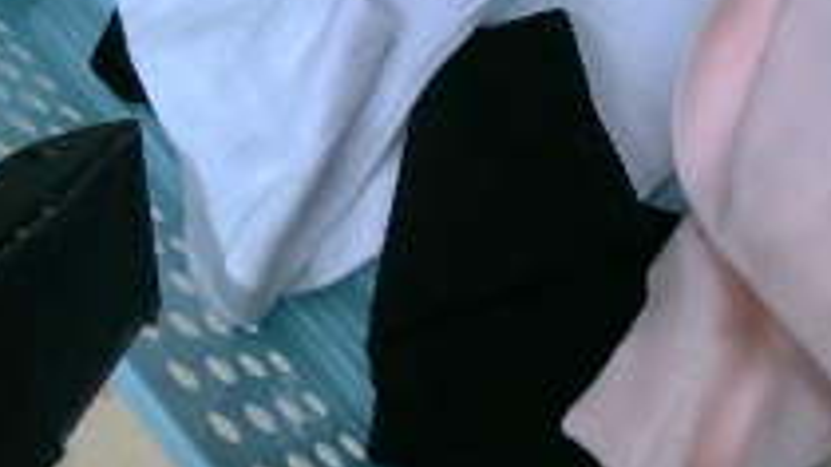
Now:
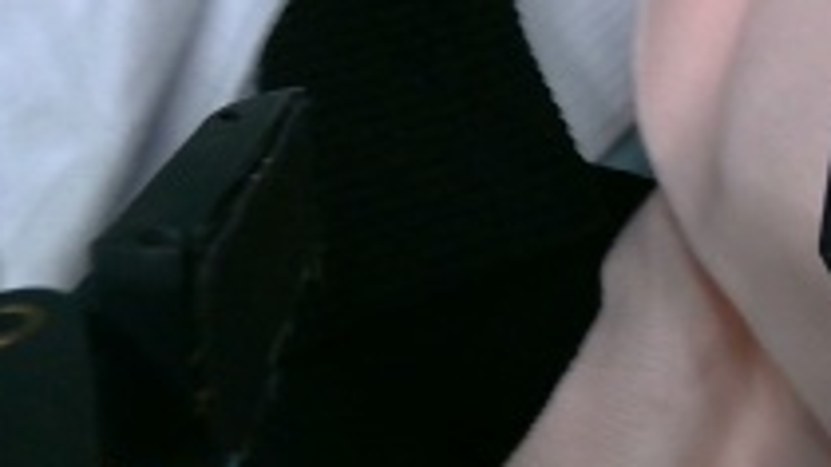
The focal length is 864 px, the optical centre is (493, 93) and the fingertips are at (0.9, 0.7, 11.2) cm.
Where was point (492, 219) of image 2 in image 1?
[571, 228]
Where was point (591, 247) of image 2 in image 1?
[640, 258]
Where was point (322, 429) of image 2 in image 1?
[443, 372]
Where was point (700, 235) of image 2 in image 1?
[718, 234]
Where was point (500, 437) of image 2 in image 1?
[570, 383]
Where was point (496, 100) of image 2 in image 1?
[576, 148]
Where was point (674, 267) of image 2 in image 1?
[700, 260]
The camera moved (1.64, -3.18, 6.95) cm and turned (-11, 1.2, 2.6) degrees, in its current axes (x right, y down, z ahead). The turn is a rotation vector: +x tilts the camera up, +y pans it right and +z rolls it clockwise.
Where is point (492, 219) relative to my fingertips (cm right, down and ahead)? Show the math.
In image 1: (571, 228)
Lens distortion: small
Without the rotation = (571, 228) rotated by (11, -1.2, -2.6) degrees = (554, 58)
Shift in y = 58 - 219 = -161 px
Pixels from centre = 58 - 93 = -35 px
Depth = (focal length · move down - pixels from centre · move ahead) / shift = (864 · (-3.18) - (-35) · 6.95) / (-161) = (-2747.52 - (-243.25)) / (-161) = -2504.27 / (-161) = 15.6 cm
Right of the camera = (x - centre x) · depth / focal length = (492 - 493) · 15.6 / 864 = 0.0 cm
Down from the camera = (y - centre y) · depth / focal length = (219 - 93) · 15.6 / 864 = 2.3 cm
Offset = (right, down, depth) - fingertips = (0.0, 2.3, 15.6) - (0.9, 0.7, 11.2) = (-0.9, 1.6, 4.4) cm
Between the fingers? no
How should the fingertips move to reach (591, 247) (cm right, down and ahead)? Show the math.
In image 1: (640, 258)
Lens distortion: small
Without the rotation = (640, 258) rotated by (11, -1.2, -2.6) degrees = (623, 84)
Shift in y = 84 - 247 = -163 px
Pixels from centre = 84 - 93 = -9 px
Depth = (focal length · move down - pixels from centre · move ahead) / shift = (864 · (-3.18) - (-9) · 6.95) / (-163) = (-2747.52 - (-62.55)) / (-163) = -2684.97 / (-163) = 16.5 cm
Right of the camera = (x - centre x) · depth / focal length = (591 - 493) · 16.5 / 864 = 1.9 cm
Down from the camera = (y - centre y) · depth / focal length = (247 - 93) · 16.5 / 864 = 2.9 cm
Offset = (right, down, depth) - fingertips = (1.9, 2.9, 16.5) - (0.9, 0.7, 11.2) = (1.0, 2.2, 5.3) cm
Between the fingers? no
